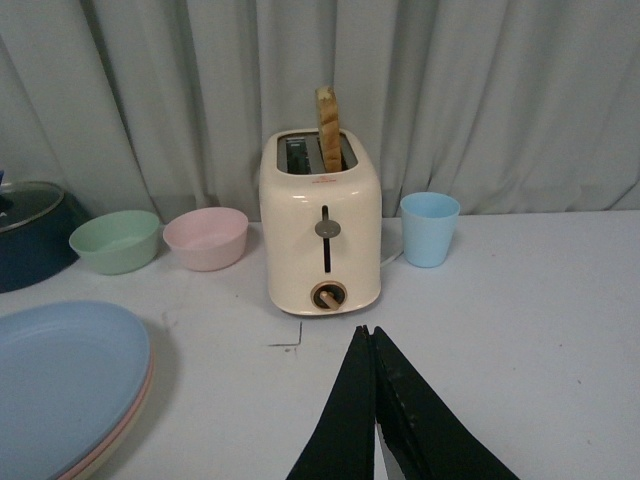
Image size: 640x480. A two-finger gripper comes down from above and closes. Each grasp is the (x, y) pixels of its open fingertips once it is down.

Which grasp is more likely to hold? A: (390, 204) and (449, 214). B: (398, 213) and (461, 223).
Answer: B

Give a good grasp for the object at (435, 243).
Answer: [[393, 217], [461, 226]]

